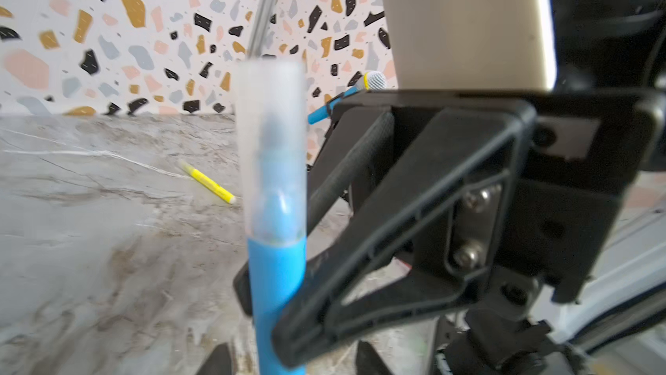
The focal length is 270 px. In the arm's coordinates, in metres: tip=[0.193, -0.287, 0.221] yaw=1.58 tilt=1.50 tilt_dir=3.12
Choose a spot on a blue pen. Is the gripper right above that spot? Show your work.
Blue pen: pixel (278, 284)
Going straight down, the gripper lands at: (297, 356)
Gap right in the picture: about -0.022 m
Gap up in the picture: about -0.009 m, after correcting for the viewing angle (in raw pixels, the point is above the landing spot)
Picture right, in the arm's axes = (cos(yaw), sin(yaw)) = (cos(1.58), sin(1.58)) = (-0.009, 1.000)
Picture up, in the arm's axes = (-sin(yaw), cos(yaw)) = (-1.000, -0.009)
Move = gap right * picture right + gap up * picture up = -0.022 * (-0.009, 1.000) + (-0.009) * (-1.000, -0.009) = (0.009, -0.022) m
Goal = tip + move = (0.193, -0.287) + (0.009, -0.022) = (0.202, -0.309) m
Length of the move = sqrt(0.009^2 + (-0.022)^2) = 0.024 m
Lined up (within 0.02 m)? 0.024 >= 0.02, so no
